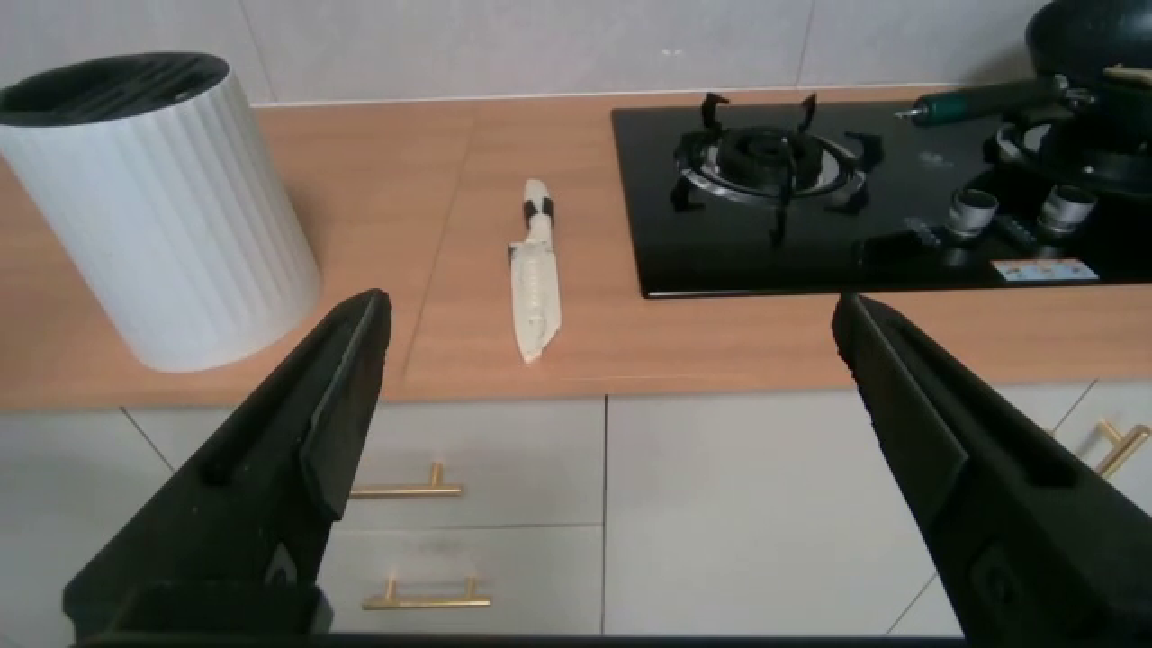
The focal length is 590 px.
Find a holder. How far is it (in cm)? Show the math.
Location: (162, 207)
Opposite edges: (95, 60), (225, 365)
Size in the image = √((225 - 95)² + (365 - 60)²) = 332 px
Real size ≈ 24.2 cm
Distance = focal length · real size / size in the image = 590 · 24.2 / 332 = 43.0 cm
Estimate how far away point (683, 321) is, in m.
0.494
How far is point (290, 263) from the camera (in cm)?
49.2
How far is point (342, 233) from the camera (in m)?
0.605
